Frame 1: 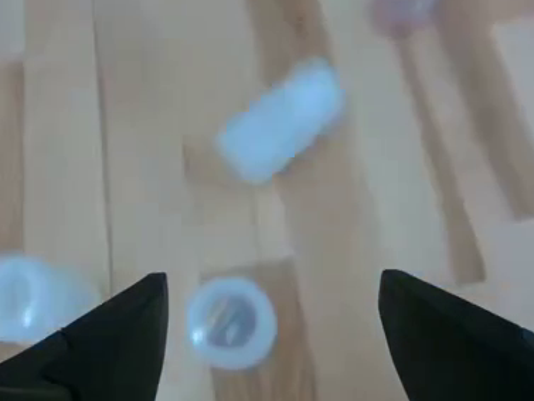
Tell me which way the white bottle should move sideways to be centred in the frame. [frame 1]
right
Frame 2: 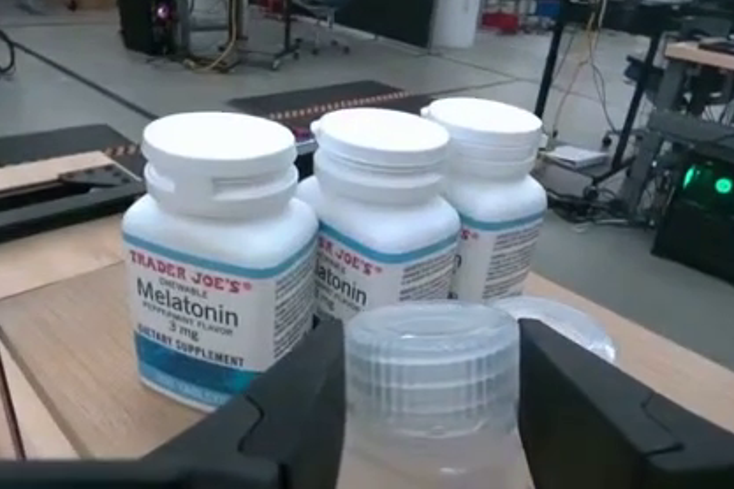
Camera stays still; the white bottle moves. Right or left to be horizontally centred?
right
